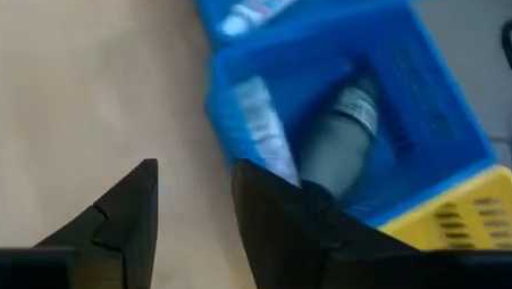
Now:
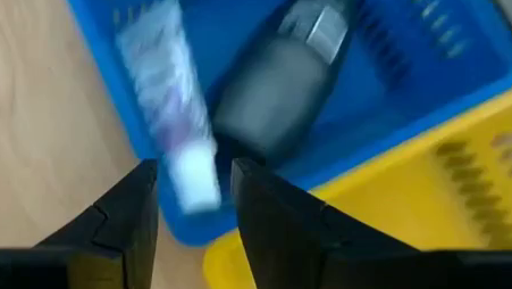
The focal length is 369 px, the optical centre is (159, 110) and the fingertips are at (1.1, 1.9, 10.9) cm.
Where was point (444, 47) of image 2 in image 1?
[441, 134]
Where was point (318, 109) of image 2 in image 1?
[364, 173]
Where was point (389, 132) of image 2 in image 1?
[407, 197]
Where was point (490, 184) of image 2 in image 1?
[474, 244]
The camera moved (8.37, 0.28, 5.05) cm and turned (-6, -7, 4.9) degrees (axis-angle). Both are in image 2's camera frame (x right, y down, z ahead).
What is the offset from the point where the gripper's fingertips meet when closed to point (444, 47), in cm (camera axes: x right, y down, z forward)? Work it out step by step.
Match in image 1: (441, 134)
Lens distortion: small
With the camera's turn undone = (441, 134) rotated by (6, 7, -4.9) degrees = (520, 67)
Disparity in x = 520 − 444 = 76 px
Pixels from centre = 520 − 159 = 361 px
Depth = (focal length × move right − pixels from centre × move ahead) ÷ disparity = (369 × 8.37 − 361 × 5.05) ÷ 76 = (3088.53 − 1823.05) ÷ 76 = 1265.48 ÷ 76 = 16.7 cm
Right of the camera ≈ 13.1 cm
Down from the camera ≈ -2.9 cm
Offset = (right, down, depth) − fingertips = (13.1, -2.9, 16.7) − (1.1, 1.9, 10.9) = (12.0, -4.8, 5.8) cm
Would the fingertips close on that exact spot? no
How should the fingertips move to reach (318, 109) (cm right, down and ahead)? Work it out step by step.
Match in image 1: (364, 173)
Lens distortion: small
With the camera's turn undone = (364, 173) rotated by (6, 7, -4.9) degrees = (428, 116)
Disparity in x = 428 − 318 = 110 px
Pixels from centre = 428 − 159 = 269 px
Depth = (focal length × move right − pixels from centre × move ahead) ÷ disparity = (369 × 8.37 − 269 × 5.05) ÷ 110 = (3088.53 − 1358.45) ÷ 110 = 1730.08 ÷ 110 = 15.7 cm
Right of the camera = (x − centre x) × depth ÷ focal length = (318 − 159) × 15.7 ÷ 369 = 6.8 cm
Down from the camera = (y − centre y) × depth ÷ focal length = (109 − 110) × 15.7 ÷ 369 = 0.0 cm
Offset = (right, down, depth) − fingertips = (6.8, 0.0, 15.7) − (1.1, 1.9, 10.9) = (5.7, -1.9, 4.8) cm
Would the fingertips close on that exact spot? no
